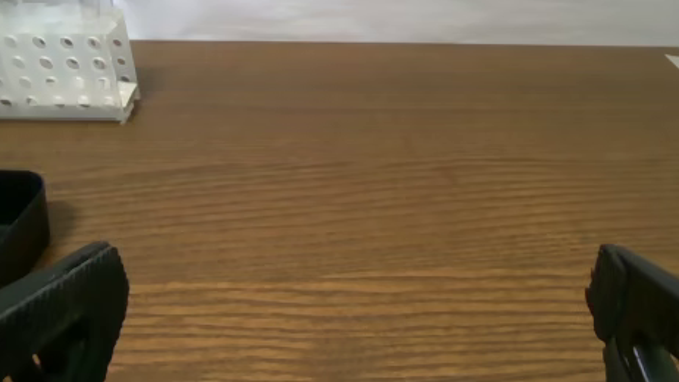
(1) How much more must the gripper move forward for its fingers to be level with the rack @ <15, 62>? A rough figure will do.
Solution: The rack @ <15, 62>: 0.31 metres.
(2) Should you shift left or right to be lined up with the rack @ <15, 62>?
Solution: Left, no doubt.
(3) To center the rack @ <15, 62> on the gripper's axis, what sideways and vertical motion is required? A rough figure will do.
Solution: The gripper should go 0.30 metres left and 0.07 metres down.
